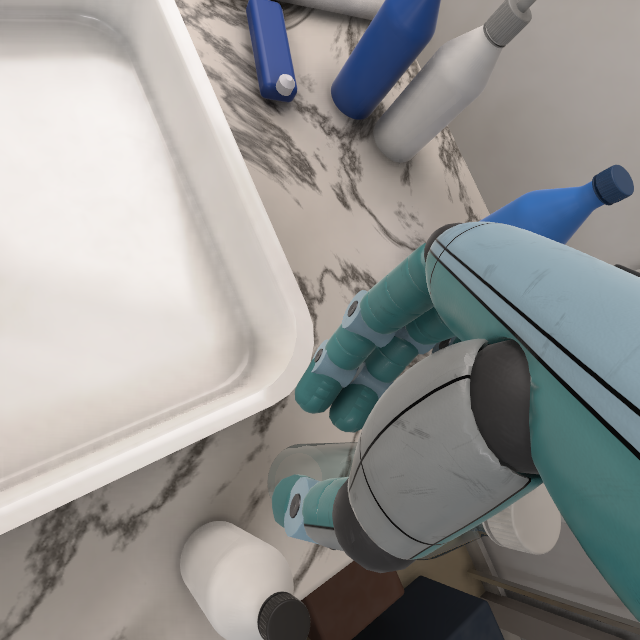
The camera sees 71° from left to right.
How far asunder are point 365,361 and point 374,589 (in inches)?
46.44

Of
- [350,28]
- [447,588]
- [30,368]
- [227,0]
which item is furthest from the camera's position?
[447,588]

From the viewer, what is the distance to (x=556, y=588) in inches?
52.09

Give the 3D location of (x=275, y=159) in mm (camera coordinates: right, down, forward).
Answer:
(-53, -192, 532)

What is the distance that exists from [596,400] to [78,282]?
421mm

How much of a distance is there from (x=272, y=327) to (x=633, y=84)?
821 mm

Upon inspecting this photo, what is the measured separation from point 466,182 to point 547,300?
2.135 ft

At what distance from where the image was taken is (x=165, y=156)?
0.463 meters

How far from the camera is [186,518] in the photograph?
15.46 inches

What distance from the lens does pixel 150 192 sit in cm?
44.6

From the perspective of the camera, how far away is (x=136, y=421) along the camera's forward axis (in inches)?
15.26

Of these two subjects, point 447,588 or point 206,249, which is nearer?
point 206,249

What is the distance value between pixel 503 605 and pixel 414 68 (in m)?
1.602

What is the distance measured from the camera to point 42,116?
0.419 metres

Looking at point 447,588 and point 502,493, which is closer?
point 502,493

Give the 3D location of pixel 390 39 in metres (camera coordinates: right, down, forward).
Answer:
(0.078, -0.310, 0.491)

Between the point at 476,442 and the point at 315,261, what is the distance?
17.63 inches

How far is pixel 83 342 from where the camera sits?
15.19 inches

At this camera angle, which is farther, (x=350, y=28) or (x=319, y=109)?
(x=350, y=28)

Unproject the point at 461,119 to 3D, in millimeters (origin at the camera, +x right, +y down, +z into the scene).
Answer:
(344, -488, 1081)

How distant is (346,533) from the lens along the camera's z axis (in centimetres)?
11.4

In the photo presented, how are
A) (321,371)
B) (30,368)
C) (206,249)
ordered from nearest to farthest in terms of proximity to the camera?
(321,371), (30,368), (206,249)

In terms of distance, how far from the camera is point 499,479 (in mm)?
84
